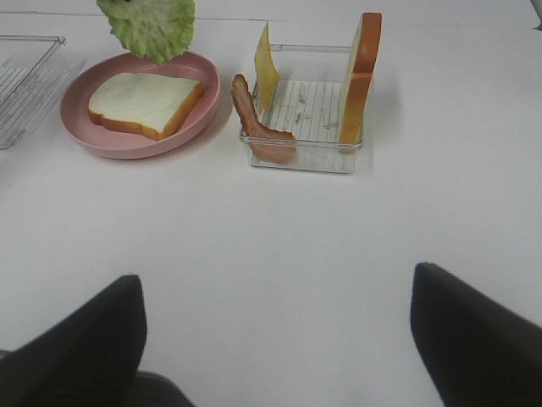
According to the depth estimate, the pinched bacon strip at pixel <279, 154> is 46.6cm from the camera.
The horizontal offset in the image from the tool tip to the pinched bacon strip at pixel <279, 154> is 1.7cm to the right.
